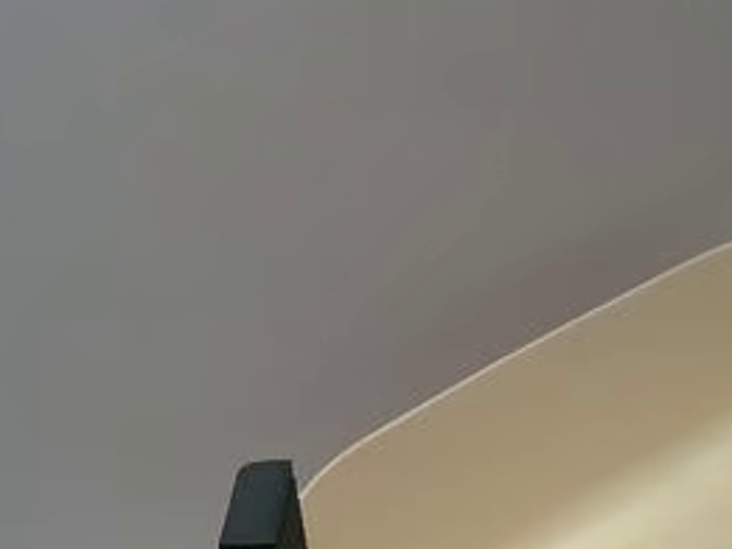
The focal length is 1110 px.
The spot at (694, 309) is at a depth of 16 in.
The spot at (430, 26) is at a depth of 15 in.
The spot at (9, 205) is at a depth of 13 in.
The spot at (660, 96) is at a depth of 17 in.
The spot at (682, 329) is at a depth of 16 in.
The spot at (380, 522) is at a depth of 14 in.
